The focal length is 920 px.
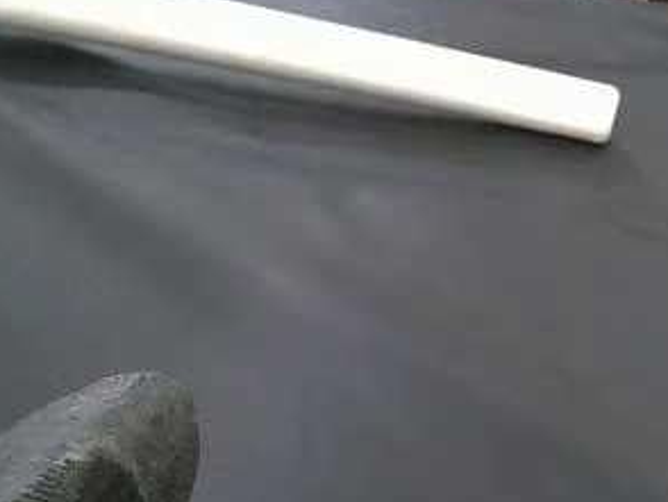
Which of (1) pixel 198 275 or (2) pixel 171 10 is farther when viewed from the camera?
(2) pixel 171 10

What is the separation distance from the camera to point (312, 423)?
0.295 m

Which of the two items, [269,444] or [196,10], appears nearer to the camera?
[269,444]

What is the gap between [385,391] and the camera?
1.019 feet

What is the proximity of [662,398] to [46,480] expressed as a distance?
281 mm

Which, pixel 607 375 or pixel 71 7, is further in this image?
pixel 71 7

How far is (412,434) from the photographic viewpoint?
0.293m

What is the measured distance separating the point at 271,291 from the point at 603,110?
0.794ft

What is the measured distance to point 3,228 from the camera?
390mm

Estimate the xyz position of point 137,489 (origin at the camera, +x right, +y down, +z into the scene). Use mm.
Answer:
(-18, 22, 84)

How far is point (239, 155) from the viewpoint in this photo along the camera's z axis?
0.465 m

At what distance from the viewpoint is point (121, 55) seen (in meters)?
0.569

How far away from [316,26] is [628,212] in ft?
0.660

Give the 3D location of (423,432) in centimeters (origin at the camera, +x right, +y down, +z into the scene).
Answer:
(2.9, 5.9, 29.5)

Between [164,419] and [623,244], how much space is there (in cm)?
35.4

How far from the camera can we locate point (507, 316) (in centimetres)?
35.6

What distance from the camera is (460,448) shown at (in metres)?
0.288

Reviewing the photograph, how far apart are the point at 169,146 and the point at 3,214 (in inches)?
3.78

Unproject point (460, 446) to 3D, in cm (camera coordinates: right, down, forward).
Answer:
(4.0, 6.2, 28.9)

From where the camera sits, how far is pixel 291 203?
424 mm

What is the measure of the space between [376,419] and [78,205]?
18.3 centimetres
